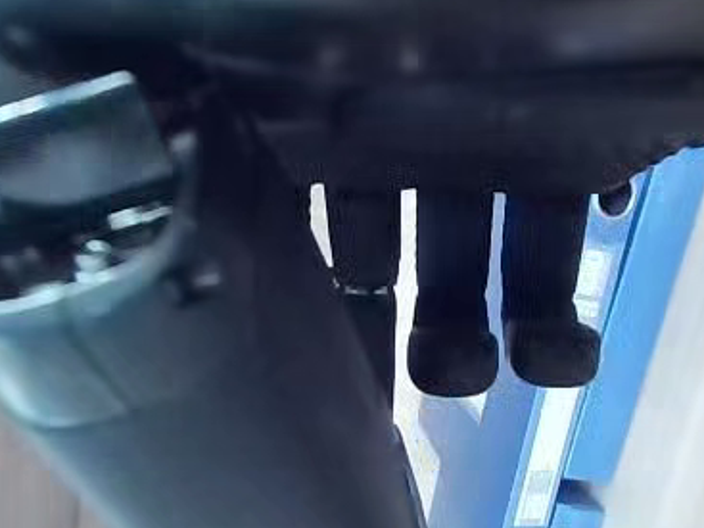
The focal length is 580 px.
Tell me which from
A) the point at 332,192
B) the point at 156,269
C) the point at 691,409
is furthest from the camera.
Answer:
the point at 691,409

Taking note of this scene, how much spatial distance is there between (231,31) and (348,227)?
7.9 centimetres

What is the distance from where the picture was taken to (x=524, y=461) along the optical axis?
35.0cm

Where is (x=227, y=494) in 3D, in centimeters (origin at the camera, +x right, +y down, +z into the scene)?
(-1.2, 2.3, 5.8)

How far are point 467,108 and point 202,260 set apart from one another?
0.095 feet

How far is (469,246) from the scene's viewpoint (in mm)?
127

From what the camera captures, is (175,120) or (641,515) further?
(641,515)

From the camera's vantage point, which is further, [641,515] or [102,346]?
[641,515]

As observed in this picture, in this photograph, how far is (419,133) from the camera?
0.06m

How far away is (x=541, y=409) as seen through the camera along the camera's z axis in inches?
13.48

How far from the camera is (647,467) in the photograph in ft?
1.09

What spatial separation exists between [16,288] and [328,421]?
0.03m

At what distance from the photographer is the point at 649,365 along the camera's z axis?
0.34 m

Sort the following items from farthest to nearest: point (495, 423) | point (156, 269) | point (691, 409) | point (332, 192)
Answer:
point (495, 423), point (691, 409), point (332, 192), point (156, 269)

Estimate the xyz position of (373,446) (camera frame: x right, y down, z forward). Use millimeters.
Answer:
(2, 21, 66)

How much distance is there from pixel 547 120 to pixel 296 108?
0.083ft

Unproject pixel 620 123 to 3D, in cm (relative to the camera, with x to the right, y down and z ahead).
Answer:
(2.8, -1.5, 6.0)

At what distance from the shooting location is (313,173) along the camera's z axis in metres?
0.07

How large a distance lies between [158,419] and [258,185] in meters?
0.02

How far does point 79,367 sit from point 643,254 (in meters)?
0.34

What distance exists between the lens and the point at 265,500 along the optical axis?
0.195 feet

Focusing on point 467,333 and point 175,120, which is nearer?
point 175,120

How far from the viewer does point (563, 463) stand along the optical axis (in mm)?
352
